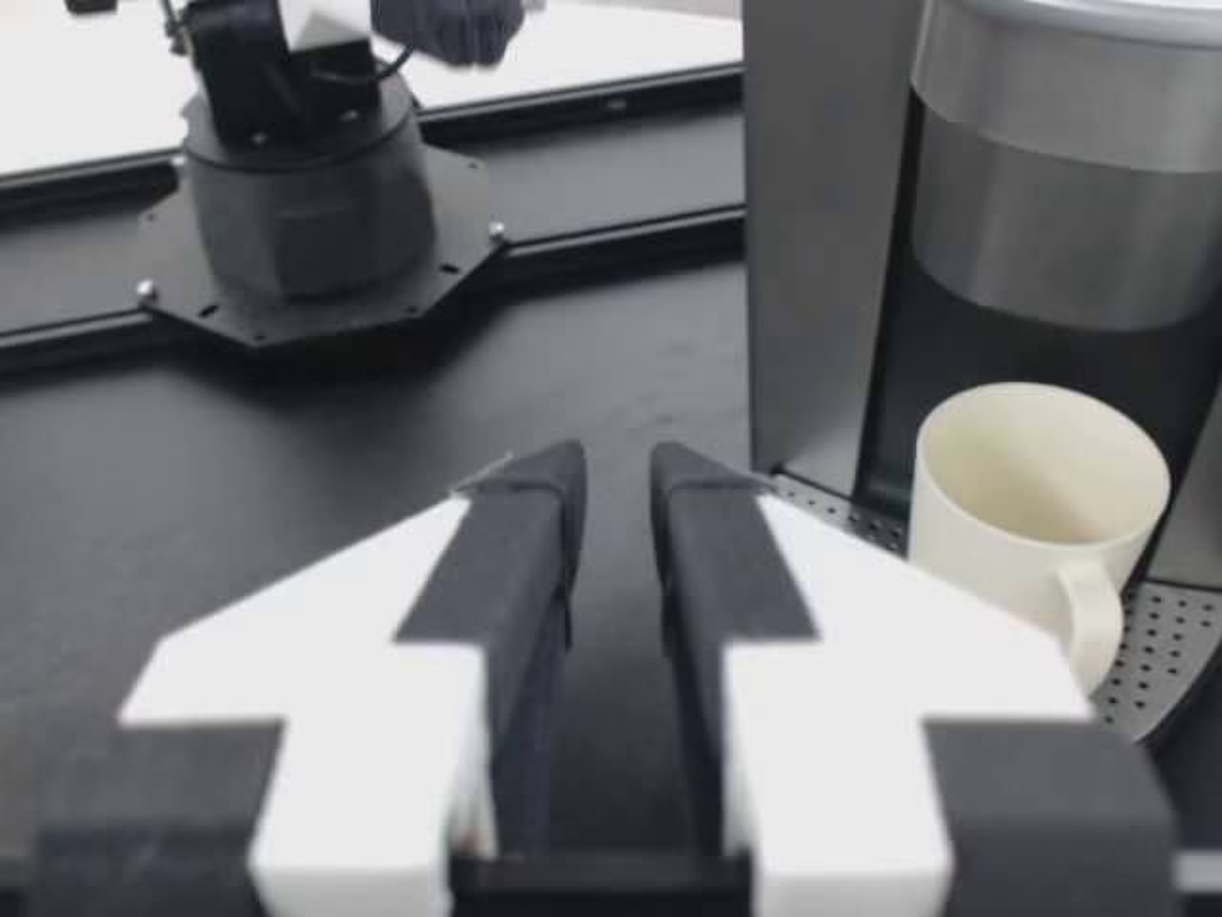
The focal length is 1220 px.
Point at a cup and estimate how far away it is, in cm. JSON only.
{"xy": [1041, 488], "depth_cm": 44.7}
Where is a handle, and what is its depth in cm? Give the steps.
Position in the image: (1096, 612)
Endpoints: (1086, 562), (1101, 682)
Apparent size = √((1101 − 1086)² + (682 − 562)²) = 121 px
Actual size ≈ 3.9 cm
Depth = focal length × actual size ÷ apparent size = 1220 × 3.9 ÷ 121 = 39.3 cm
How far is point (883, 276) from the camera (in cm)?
42.3
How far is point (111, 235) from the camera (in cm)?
75.0
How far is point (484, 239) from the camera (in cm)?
67.1
